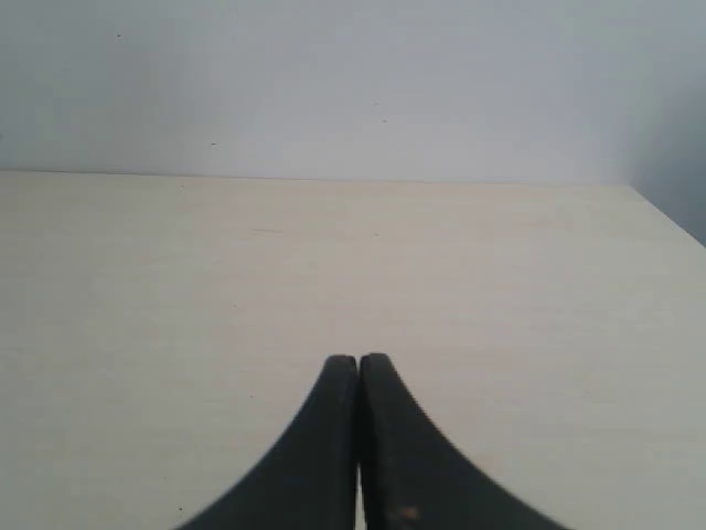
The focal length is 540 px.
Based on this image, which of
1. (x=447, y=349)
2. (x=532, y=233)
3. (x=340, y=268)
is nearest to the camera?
(x=447, y=349)

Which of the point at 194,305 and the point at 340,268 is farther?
the point at 340,268

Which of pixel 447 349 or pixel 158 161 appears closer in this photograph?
pixel 447 349

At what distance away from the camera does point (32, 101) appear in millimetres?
627

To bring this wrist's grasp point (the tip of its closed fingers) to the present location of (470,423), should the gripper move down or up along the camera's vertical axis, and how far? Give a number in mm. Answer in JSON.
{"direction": "down", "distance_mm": 78}

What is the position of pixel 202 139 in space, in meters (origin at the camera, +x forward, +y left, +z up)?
(0.658, 0.180, 0.125)

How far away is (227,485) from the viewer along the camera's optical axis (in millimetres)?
281

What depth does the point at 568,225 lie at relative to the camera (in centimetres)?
59.4

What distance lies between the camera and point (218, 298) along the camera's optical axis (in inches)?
17.45

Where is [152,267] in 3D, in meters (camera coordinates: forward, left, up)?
(0.482, 0.176, -0.022)

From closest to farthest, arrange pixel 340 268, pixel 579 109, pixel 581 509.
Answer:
pixel 581 509 < pixel 340 268 < pixel 579 109

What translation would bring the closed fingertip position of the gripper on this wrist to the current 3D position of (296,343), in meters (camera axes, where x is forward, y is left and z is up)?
(0.276, 0.042, -0.040)

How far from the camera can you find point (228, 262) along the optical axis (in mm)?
496

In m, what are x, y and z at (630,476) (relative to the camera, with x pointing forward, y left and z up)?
(0.313, -0.159, -0.133)

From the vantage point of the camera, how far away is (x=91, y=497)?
11.06 inches

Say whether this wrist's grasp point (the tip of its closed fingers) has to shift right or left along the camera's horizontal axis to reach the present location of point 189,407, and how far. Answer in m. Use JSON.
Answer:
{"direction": "left", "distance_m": 0.102}

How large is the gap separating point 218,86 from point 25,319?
13.20 inches

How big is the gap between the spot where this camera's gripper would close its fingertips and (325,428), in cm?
3.6

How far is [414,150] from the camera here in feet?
2.198

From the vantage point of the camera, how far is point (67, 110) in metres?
0.635

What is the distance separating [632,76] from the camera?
0.640 metres

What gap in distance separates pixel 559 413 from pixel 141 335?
29.3cm

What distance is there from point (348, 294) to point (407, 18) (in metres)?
0.324

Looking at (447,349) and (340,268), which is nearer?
(447,349)

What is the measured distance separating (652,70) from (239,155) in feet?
1.628

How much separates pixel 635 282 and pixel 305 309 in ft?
0.990

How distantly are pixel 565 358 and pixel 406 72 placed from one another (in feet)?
1.212
